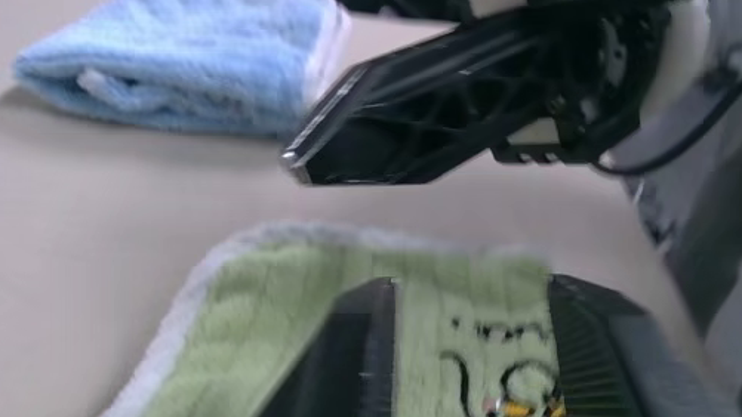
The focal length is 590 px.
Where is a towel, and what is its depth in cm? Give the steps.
Location: (179, 56)
Endpoints: (33, 45), (337, 63)
Size in pixels = sqrt((337 - 33)^2 + (63 - 45)^2) = 305 px
Physical size: about 16.1 cm
Distance = focal length * physical size / size in pixels = 590 * 16.1 / 305 = 31.1 cm
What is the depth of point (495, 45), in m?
0.143
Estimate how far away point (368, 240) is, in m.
0.256
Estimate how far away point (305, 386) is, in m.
0.067
